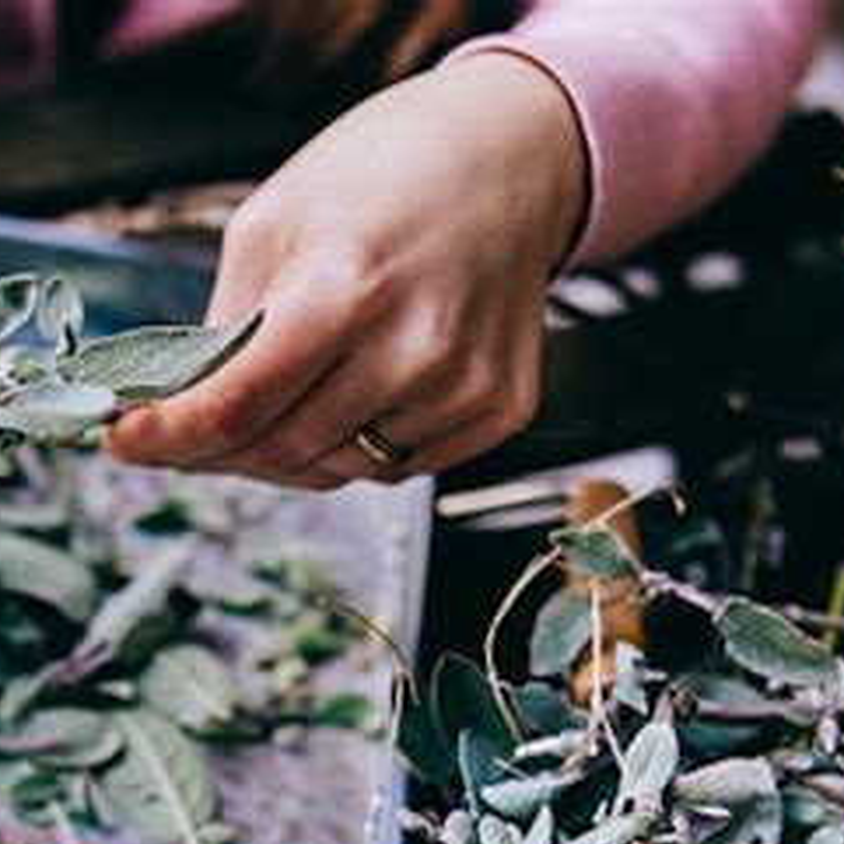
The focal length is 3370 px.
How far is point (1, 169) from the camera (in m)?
1.20
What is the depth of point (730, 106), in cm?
100.3
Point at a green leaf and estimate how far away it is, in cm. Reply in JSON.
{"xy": [155, 358], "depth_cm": 80.6}
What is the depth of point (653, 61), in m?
0.96
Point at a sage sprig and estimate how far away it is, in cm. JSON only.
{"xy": [50, 365], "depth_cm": 81.6}
